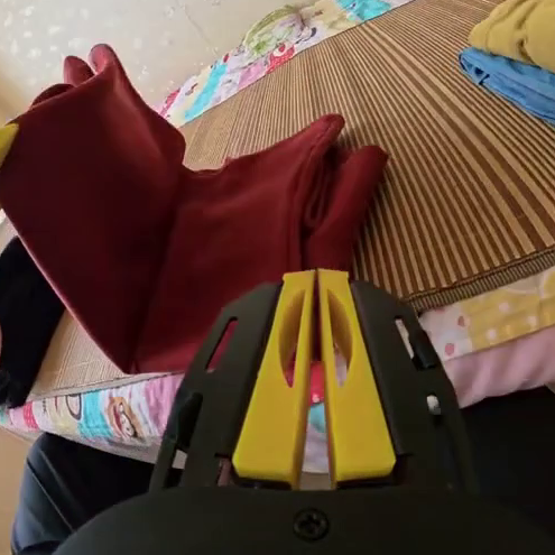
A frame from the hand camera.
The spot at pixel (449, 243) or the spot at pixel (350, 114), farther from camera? The spot at pixel (350, 114)
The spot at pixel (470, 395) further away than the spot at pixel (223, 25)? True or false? False
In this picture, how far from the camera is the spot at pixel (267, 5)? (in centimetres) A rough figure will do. 117 cm
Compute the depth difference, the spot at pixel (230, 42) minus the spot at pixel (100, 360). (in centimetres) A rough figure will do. 89 cm
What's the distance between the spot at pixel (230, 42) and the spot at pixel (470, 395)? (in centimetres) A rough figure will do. 176 cm
